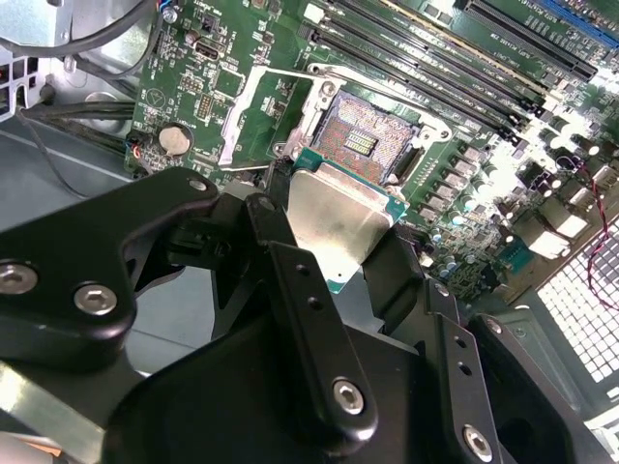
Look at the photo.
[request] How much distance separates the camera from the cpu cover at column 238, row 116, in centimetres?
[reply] 19.3 cm from the camera.
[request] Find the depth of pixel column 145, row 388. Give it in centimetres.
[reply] The camera is 6.0 cm from pixel column 145, row 388.
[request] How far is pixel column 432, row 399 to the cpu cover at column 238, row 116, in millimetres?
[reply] Roughly 158 mm.
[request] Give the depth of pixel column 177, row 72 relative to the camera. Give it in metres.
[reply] I'd say 0.234 m.
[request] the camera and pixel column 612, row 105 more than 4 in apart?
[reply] Yes
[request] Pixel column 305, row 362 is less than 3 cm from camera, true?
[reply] No
